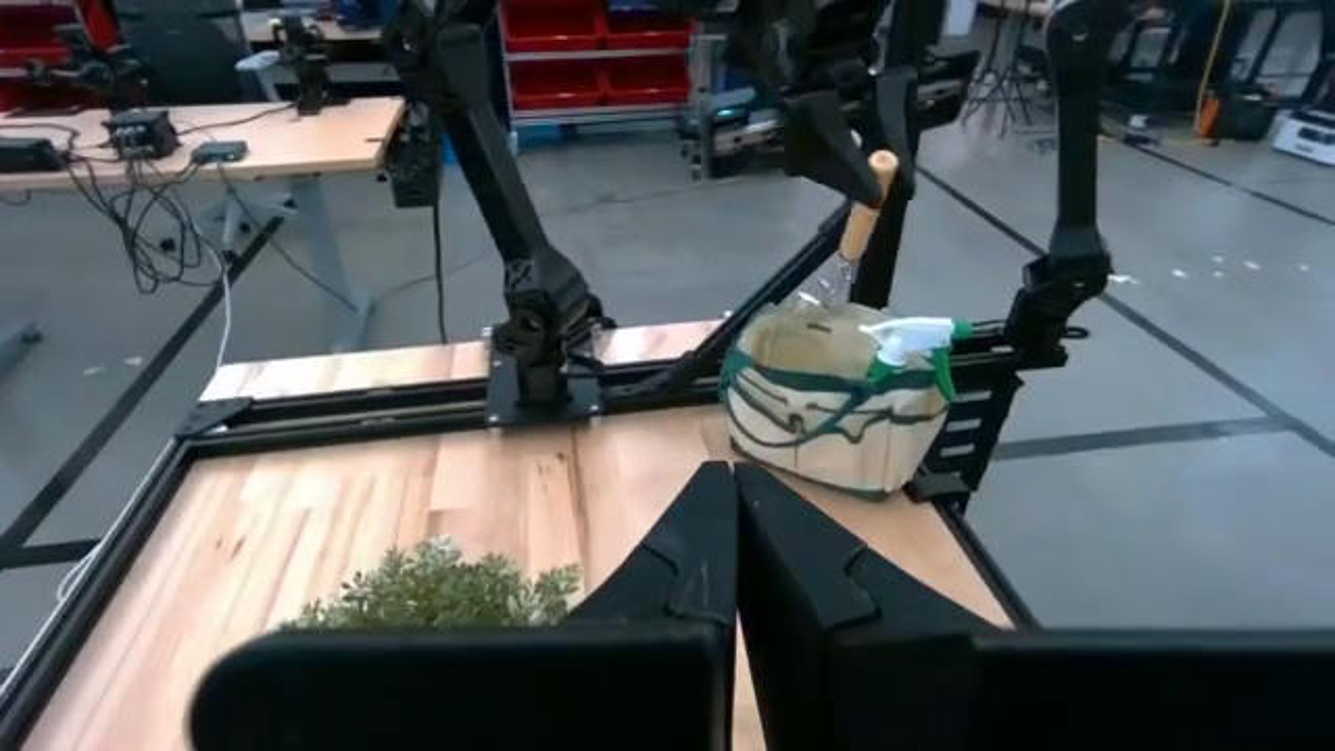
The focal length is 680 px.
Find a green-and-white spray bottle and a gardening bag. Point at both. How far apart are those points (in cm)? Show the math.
Green-and-white spray bottle: pixel (906, 334), depth ≈ 60.3 cm
Gardening bag: pixel (837, 426), depth ≈ 58.5 cm
Gap across the image ≈ 10.5 cm
Depth gap = 60.3 - 58.5 = 1.8 cm
Total distance = √(gap across the image² + depth gap²) = √(10.5² + 1.8²) = 10.7 cm
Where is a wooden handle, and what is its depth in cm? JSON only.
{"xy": [883, 159], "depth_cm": 39.7}
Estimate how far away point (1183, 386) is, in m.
2.297
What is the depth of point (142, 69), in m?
2.134
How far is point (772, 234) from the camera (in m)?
3.393
